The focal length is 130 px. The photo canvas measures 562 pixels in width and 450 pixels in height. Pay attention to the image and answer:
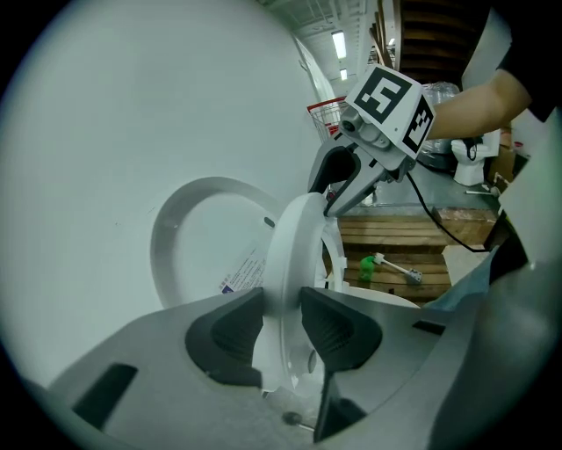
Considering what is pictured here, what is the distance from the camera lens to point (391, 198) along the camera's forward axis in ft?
3.45

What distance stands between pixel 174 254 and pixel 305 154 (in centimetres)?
81.7

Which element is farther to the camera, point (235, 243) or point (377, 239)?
point (377, 239)

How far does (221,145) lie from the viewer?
0.30m

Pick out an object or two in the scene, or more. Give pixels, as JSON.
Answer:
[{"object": "upright toilet seat", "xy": [294, 250]}]

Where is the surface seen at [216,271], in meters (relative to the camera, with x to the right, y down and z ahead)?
(-0.123, 0.092, 0.228)

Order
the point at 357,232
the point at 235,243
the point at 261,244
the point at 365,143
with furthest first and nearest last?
1. the point at 357,232
2. the point at 261,244
3. the point at 235,243
4. the point at 365,143

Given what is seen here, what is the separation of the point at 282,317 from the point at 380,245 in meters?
1.06

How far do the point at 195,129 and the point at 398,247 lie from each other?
1.26 m

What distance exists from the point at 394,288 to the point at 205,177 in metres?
1.09

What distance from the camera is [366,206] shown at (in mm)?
1083

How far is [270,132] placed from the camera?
47.6 cm

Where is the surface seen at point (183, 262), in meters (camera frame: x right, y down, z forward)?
(-0.163, 0.066, 0.185)

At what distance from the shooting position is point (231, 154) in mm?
327

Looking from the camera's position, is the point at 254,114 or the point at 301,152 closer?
the point at 254,114

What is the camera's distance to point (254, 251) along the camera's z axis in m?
0.31

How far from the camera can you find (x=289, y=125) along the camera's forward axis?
0.62 m

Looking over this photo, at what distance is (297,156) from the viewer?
668mm
